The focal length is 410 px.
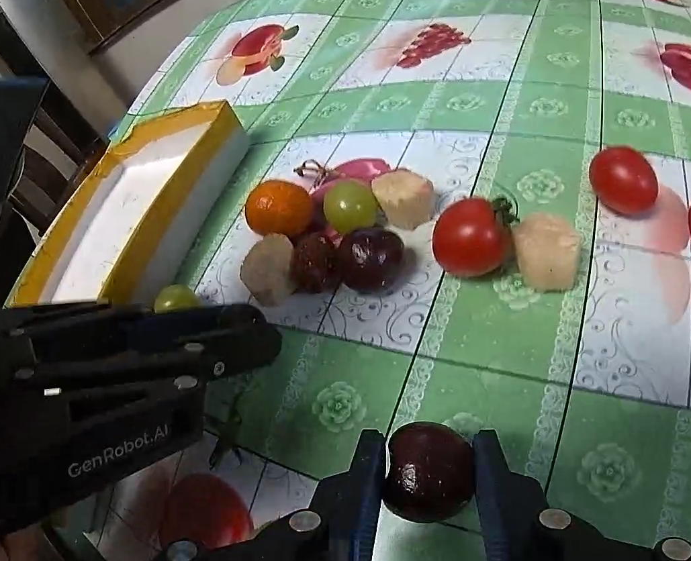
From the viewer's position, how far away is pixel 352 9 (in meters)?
0.372

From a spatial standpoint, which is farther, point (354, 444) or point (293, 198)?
point (293, 198)

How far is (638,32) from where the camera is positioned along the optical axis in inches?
9.16

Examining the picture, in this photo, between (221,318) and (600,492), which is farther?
(221,318)

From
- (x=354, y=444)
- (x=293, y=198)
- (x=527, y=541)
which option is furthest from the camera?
(x=293, y=198)

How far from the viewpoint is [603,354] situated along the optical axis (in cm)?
12.7

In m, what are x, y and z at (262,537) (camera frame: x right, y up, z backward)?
(-0.019, -0.051, -0.071)

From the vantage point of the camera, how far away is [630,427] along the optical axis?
109mm

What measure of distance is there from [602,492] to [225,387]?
0.535 ft

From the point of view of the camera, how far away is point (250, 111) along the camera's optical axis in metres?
0.344

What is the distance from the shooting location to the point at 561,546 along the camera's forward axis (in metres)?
0.057

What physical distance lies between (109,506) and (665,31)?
52.2 centimetres

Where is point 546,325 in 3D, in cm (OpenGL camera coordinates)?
(7.5, -1.6, -14.2)

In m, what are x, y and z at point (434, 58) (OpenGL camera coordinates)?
(0.059, 0.174, -0.281)

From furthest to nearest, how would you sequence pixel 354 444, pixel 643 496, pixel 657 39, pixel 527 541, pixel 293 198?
1. pixel 657 39
2. pixel 293 198
3. pixel 354 444
4. pixel 643 496
5. pixel 527 541

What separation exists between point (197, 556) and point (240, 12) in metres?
0.534

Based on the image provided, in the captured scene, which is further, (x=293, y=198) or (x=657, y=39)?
(x=657, y=39)

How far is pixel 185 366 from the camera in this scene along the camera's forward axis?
12.6 centimetres

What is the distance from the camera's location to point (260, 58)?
0.370 meters

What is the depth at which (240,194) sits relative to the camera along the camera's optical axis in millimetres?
268

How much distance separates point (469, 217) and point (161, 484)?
0.605 ft

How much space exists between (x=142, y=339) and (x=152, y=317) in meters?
0.012

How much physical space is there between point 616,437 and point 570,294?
6.0 cm
